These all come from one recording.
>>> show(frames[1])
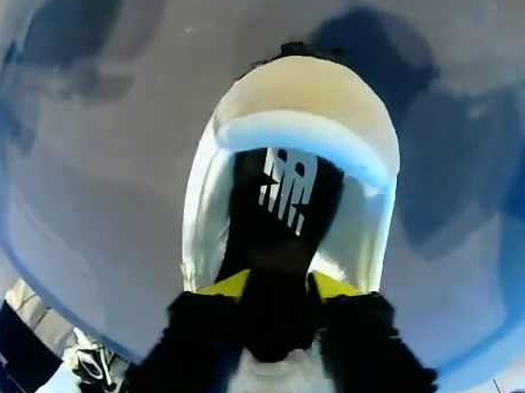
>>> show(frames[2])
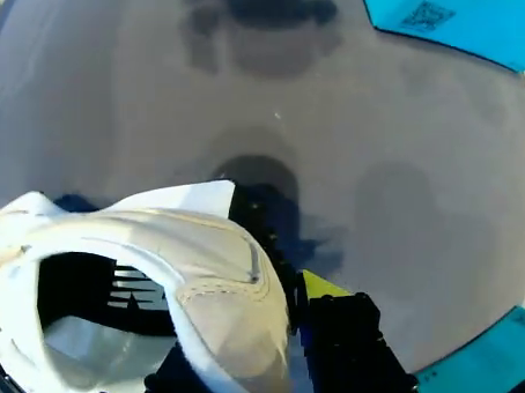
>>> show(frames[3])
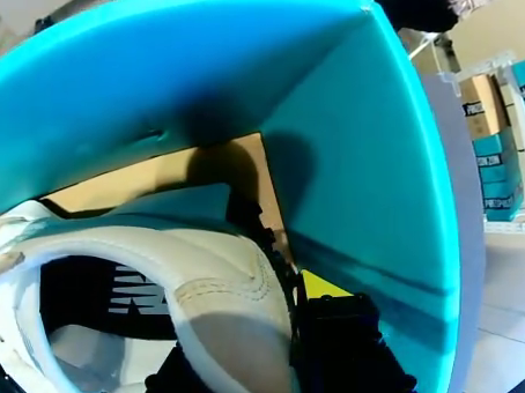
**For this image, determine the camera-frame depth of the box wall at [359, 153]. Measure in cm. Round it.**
7

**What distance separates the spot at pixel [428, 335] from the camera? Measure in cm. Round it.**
6

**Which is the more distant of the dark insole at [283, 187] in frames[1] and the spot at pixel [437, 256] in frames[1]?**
spot at pixel [437, 256] in frames[1]

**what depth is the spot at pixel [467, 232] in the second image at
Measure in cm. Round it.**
19

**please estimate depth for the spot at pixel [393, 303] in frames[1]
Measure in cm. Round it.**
21

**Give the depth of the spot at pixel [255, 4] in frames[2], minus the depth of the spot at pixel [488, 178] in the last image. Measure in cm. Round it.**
-62

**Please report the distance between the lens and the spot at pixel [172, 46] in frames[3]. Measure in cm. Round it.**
5

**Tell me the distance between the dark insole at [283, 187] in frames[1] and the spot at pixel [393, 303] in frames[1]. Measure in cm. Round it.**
19

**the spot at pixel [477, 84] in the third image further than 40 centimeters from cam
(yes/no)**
yes

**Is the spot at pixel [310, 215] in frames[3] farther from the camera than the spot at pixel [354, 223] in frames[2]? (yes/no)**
no

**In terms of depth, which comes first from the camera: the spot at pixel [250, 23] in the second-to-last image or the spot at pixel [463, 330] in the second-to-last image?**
spot at pixel [250, 23] in the second-to-last image

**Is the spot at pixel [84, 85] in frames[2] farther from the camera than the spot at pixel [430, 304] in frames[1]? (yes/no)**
no

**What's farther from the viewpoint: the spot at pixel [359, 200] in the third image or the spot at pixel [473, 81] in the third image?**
spot at pixel [473, 81] in the third image

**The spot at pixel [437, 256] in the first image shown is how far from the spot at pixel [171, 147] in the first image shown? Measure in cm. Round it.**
25

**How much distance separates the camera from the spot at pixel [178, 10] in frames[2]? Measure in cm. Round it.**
16

